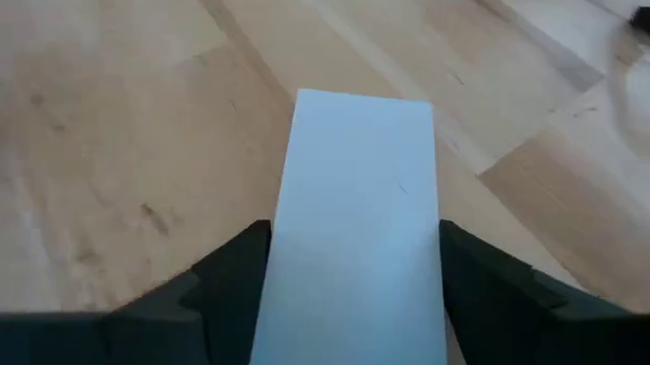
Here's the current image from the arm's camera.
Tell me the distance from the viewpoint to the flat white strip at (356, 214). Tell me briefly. 101 mm.
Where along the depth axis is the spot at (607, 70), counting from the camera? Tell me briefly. 153 mm from the camera.
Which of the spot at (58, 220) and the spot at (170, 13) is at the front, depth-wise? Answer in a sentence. The spot at (58, 220) is in front.
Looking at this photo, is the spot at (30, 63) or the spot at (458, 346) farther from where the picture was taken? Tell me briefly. Looks like the spot at (30, 63).
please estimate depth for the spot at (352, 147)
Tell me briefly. Approximately 111 mm.
